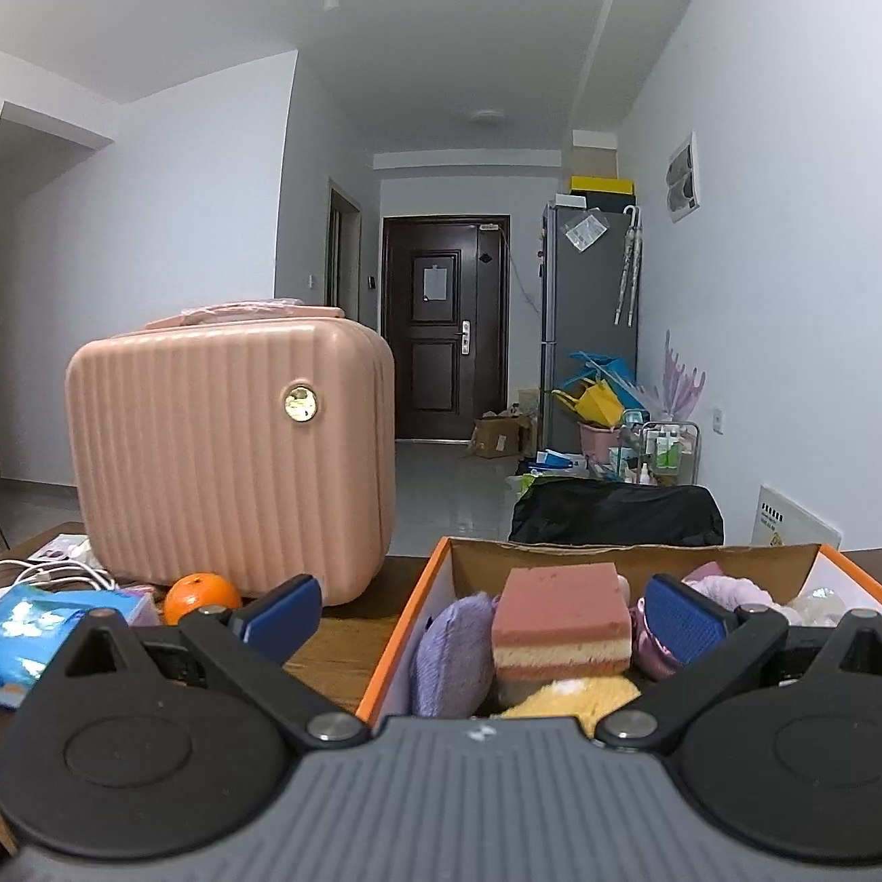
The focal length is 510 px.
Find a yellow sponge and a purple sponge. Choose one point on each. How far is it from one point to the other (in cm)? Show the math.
Yellow sponge: at (587, 699), depth: about 21.7 cm
Purple sponge: at (451, 665), depth: about 22.6 cm
Difference across the image: about 6.6 cm
Depth difference = 22.6 - 21.7 = 0.9 cm
Total distance = sqrt(difference across the image^2 + depth difference^2) = sqrt(6.6^2 + 0.9^2) = 6.7 cm
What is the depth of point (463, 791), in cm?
4.8
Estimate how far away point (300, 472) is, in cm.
35.7
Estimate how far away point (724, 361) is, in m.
1.65
